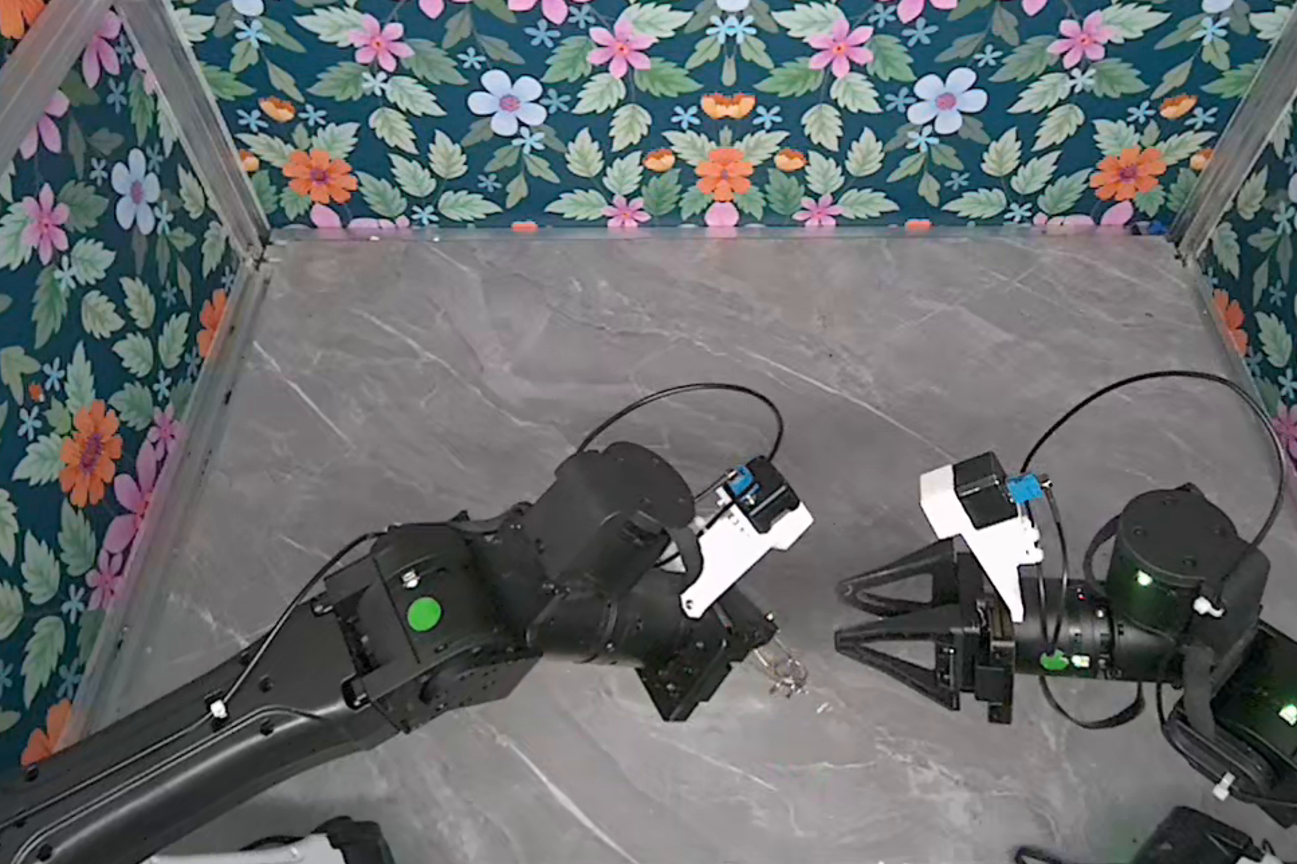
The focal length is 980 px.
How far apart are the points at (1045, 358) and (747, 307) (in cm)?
34.3
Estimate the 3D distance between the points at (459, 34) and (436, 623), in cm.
76.2
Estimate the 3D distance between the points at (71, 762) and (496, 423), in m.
0.656
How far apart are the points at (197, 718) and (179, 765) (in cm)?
1.9
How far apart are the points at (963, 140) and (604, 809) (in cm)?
81.4
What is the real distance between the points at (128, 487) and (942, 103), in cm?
97.6
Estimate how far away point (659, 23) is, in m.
1.049
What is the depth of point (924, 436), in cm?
105.0
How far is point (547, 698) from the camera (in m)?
0.875
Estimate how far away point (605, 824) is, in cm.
81.1
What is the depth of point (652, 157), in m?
1.181
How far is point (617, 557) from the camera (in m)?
0.479
